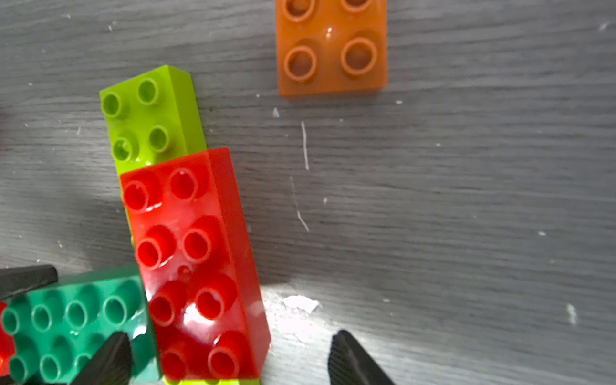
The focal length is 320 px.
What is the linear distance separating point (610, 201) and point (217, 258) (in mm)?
114

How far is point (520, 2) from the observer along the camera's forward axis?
0.107 m

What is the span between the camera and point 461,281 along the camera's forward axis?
123 mm

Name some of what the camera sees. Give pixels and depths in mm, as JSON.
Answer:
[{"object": "adjoining red oblong brick", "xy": [192, 249], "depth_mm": 94}]

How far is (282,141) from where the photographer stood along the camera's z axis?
0.400 feet

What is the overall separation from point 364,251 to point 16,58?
183 mm

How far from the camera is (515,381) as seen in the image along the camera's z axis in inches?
4.96

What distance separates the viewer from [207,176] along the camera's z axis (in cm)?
9.3

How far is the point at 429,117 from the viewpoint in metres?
0.115

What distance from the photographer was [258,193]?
126 mm

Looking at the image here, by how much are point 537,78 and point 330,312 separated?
0.319 feet

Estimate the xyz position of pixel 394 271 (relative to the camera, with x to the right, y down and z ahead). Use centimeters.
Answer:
(2.8, 2.5, 12.5)

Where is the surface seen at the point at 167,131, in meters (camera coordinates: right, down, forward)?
(-0.048, -0.019, 0.102)

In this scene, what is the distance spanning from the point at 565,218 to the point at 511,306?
30 mm

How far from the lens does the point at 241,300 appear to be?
9.8cm
